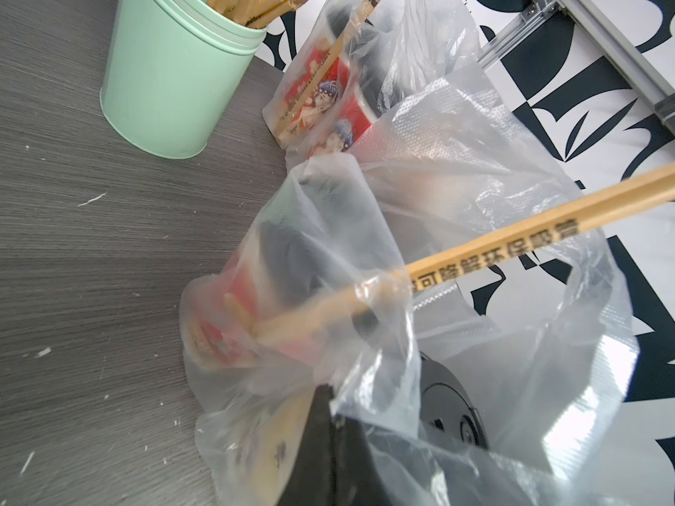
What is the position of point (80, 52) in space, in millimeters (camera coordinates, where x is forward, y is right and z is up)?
(270, -260, 189)

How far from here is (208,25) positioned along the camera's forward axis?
199mm

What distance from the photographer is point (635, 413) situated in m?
0.549

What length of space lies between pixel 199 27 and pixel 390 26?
0.615 feet

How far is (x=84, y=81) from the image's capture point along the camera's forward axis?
26.1 centimetres

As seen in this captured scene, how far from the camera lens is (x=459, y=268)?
0.347 feet

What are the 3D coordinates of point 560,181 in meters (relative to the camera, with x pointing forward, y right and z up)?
(0.158, 0.122, 0.037)

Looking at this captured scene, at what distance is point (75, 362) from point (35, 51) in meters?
0.267

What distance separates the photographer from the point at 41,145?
8.56 inches

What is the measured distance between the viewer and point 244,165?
0.363 meters

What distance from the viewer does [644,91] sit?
520 millimetres

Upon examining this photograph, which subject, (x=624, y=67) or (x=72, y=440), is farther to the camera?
(x=624, y=67)

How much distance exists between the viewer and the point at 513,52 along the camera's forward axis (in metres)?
0.671

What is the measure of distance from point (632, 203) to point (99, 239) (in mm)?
308

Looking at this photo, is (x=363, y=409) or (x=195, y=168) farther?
(x=195, y=168)

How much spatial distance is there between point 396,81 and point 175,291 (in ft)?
0.940

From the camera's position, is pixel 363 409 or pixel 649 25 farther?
pixel 649 25

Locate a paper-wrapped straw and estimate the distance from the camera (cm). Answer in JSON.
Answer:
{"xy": [530, 237], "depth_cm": 9.5}
